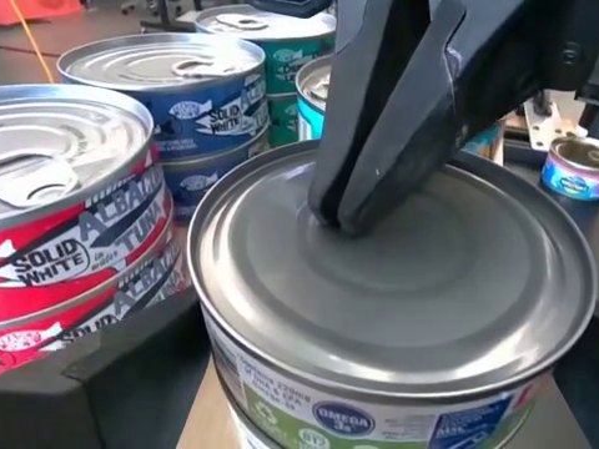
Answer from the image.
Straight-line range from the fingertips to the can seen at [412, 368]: 0.04 metres.
